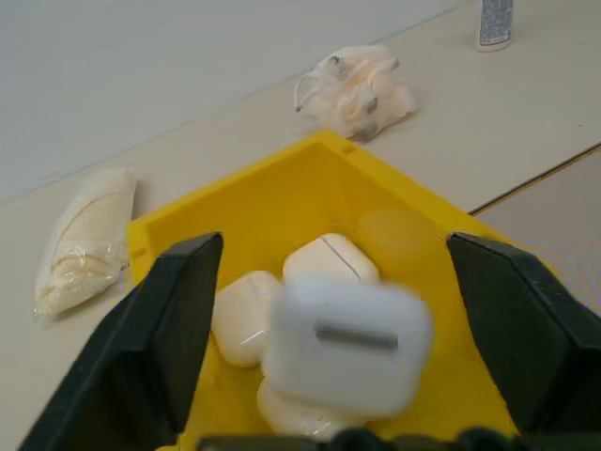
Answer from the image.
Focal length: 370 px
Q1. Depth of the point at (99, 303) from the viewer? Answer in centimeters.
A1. Approx. 24.8 cm

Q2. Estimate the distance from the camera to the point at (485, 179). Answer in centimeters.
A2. Approx. 24.4 cm

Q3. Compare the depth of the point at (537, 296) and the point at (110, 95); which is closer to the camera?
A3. The point at (537, 296)

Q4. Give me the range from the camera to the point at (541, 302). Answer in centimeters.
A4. Approx. 6.6 cm

